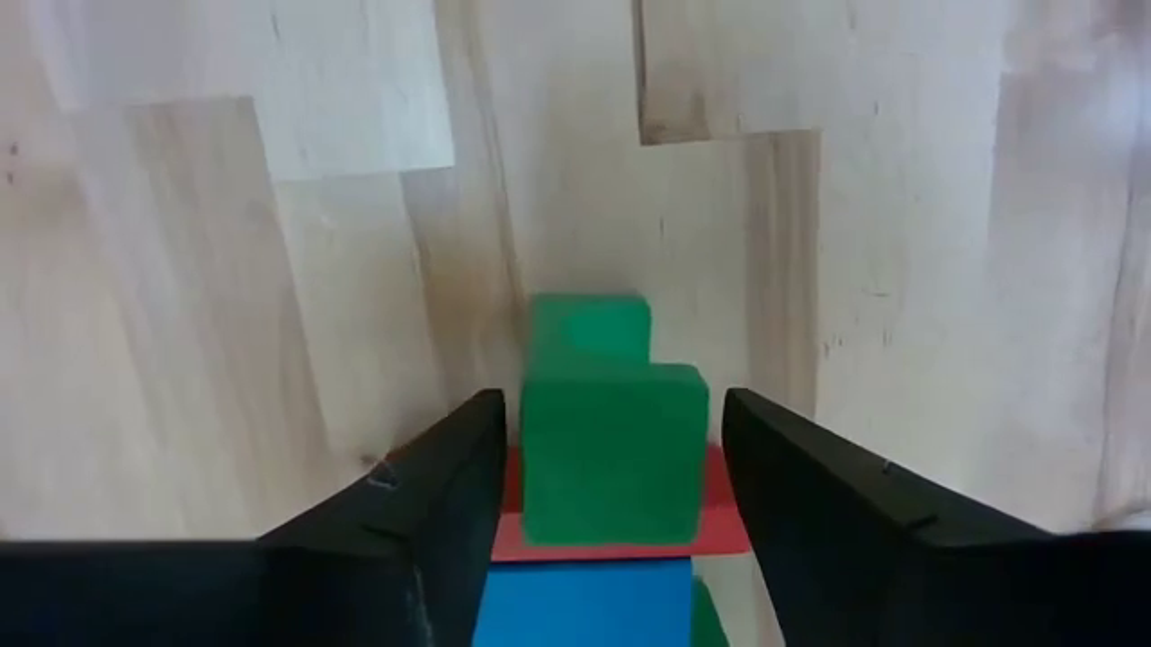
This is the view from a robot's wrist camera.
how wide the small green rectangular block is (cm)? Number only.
2.9
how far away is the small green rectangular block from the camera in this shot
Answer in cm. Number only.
9.2
